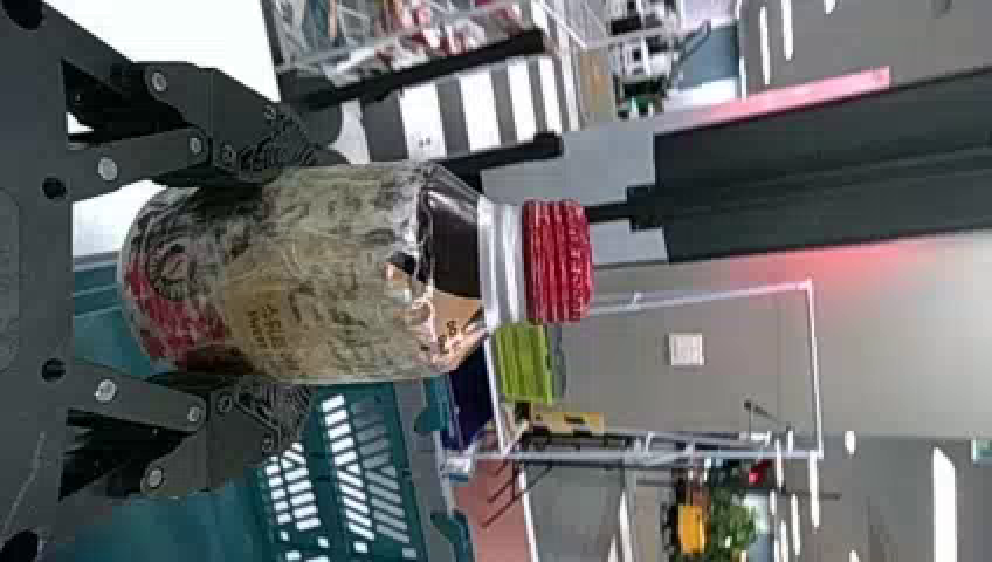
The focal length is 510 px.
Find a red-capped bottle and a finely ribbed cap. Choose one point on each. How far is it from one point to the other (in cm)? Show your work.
Red-capped bottle: pixel (338, 277), depth: about 13.3 cm
Finely ribbed cap: pixel (558, 261), depth: about 15.0 cm
Offset in the image plane: about 6.0 cm
Depth offset = 15.0 - 13.3 = 1.7 cm
Distance = sqrt(offset in the image plane^2 + depth offset^2) = sqrt(6.0^2 + 1.7^2) = 6.2 cm
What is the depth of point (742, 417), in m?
1.99
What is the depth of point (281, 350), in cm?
14.5
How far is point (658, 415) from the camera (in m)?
2.11
